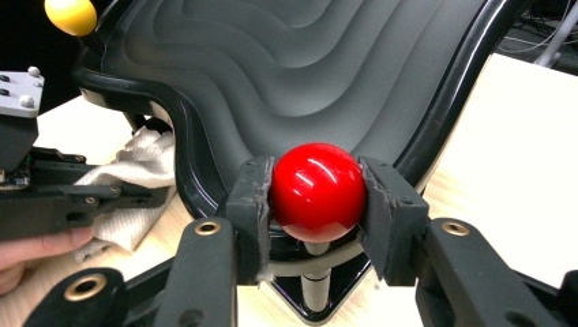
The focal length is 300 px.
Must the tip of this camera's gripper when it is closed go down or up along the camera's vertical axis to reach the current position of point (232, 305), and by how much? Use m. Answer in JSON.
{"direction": "down", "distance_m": 0.017}

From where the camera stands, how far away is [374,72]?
14.9 centimetres

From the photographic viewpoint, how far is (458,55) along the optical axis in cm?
13.0

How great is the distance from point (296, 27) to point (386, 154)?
9.5cm

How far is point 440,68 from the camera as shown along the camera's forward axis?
0.442 feet

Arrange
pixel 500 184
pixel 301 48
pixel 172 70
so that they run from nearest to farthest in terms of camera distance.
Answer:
pixel 301 48, pixel 172 70, pixel 500 184

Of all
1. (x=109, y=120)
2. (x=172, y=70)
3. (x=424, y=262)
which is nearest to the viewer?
(x=424, y=262)

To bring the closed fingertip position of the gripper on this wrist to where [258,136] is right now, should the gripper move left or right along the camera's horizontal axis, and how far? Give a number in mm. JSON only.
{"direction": "left", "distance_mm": 26}

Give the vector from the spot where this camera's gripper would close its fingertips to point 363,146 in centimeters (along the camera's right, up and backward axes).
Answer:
(2.7, 1.5, -3.0)

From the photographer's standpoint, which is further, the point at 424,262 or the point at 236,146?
the point at 236,146

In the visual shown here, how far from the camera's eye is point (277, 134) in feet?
0.53

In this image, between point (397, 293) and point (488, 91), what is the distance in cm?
26.4

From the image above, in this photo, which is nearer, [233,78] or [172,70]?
[233,78]

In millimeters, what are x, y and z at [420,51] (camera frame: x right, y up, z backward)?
(63, 54, -141)

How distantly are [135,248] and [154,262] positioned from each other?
2.3 cm

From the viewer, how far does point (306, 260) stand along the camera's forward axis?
11.3cm

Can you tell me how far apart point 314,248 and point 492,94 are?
335 millimetres

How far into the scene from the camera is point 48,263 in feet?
0.78

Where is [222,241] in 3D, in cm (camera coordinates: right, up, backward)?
(-1.4, -1.7, -6.4)

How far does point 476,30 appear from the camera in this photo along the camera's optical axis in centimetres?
12.9

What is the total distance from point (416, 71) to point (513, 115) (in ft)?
0.79

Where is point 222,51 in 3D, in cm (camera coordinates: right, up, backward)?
(-4.4, 7.4, -19.6)

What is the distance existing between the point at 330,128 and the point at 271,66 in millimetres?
56

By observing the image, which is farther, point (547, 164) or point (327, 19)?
point (547, 164)

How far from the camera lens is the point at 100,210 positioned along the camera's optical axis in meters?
0.20

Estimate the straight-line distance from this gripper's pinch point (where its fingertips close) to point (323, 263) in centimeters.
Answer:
3.3

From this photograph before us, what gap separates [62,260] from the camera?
237 mm
